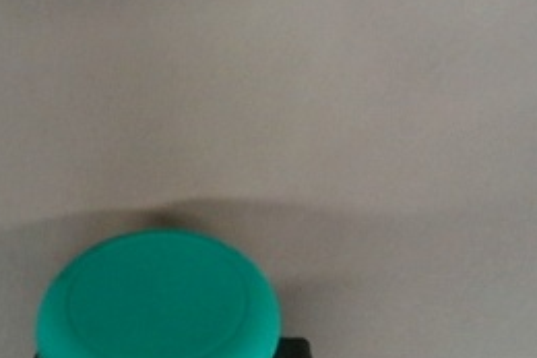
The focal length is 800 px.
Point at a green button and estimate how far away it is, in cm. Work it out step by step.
Position in the image: (155, 327)
Edges: (37, 357), (276, 298)
Span in pixels = √((276 − 37)² + (357 − 298)²) = 246 px
True span ≈ 4.2 cm
Depth = focal length × true span ÷ span in pixels = 800 × 4.2 ÷ 246 = 13.7 cm
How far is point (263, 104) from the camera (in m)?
0.145
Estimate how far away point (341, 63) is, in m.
0.143
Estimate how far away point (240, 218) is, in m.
0.154
